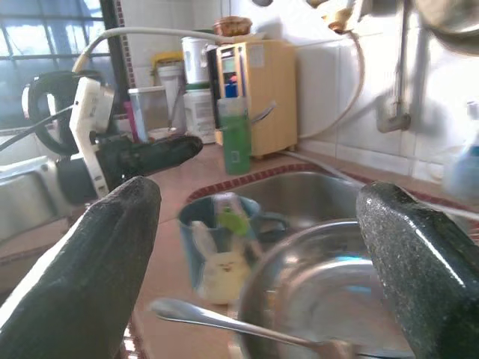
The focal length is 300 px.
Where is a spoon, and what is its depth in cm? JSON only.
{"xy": [168, 310], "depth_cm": 20.6}
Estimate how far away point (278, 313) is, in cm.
21.7
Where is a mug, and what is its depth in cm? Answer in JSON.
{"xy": [200, 209], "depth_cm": 33.4}
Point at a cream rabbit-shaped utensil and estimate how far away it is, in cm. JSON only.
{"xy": [227, 271], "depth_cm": 28.3}
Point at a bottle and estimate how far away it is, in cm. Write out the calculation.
Pixel: (232, 108)
Endpoints: (231, 98), (240, 174)
Apparent span = sqrt((240 - 231)^2 + (174 - 98)^2) = 77 px
Physical span ≈ 17.2 cm
Distance from the camera = focal length * physical span / apparent span = 300 * 17.2 / 77 = 67.0 cm
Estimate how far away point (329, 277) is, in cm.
23.4
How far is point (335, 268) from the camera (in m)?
0.238
